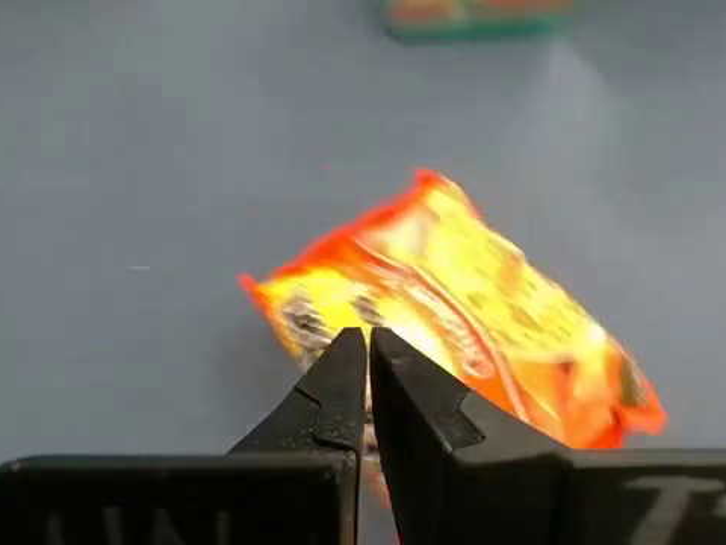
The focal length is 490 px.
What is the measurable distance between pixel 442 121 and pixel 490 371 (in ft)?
0.536

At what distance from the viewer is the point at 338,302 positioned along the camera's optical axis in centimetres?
20.5

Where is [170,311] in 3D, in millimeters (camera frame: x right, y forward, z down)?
(-100, 248, 20)

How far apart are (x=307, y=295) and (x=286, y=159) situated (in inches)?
4.41

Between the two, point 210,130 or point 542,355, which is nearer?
point 542,355

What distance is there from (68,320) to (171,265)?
0.061m

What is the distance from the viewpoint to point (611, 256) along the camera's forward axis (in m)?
0.248

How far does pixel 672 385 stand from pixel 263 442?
0.217 m

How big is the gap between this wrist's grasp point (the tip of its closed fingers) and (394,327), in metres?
0.087

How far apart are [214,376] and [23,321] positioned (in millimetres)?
115

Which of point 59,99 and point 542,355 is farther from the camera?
point 59,99

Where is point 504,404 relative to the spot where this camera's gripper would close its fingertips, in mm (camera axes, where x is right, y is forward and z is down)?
(49, 73, 30)

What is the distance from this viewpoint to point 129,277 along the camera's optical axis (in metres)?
0.258

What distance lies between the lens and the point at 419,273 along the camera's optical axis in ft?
0.686

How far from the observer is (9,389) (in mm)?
234

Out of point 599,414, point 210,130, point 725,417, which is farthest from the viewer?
point 210,130

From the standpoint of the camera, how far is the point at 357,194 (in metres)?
0.273

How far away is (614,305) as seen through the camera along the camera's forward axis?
23.7 cm

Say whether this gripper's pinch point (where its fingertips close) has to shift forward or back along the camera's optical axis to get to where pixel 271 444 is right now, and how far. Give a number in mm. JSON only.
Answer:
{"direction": "back", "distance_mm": 51}

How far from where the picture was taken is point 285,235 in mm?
264

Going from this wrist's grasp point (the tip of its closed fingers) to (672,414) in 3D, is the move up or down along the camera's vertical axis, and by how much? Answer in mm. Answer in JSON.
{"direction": "down", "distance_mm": 41}

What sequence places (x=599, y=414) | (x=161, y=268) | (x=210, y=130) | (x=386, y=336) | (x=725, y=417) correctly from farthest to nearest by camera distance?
(x=210, y=130) → (x=161, y=268) → (x=725, y=417) → (x=599, y=414) → (x=386, y=336)

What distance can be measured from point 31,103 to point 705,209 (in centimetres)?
41.7

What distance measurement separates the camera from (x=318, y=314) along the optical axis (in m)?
0.203

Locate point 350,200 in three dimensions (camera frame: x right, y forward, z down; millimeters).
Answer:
(-8, 272, -40)

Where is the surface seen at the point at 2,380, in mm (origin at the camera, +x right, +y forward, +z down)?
(-184, 236, 55)
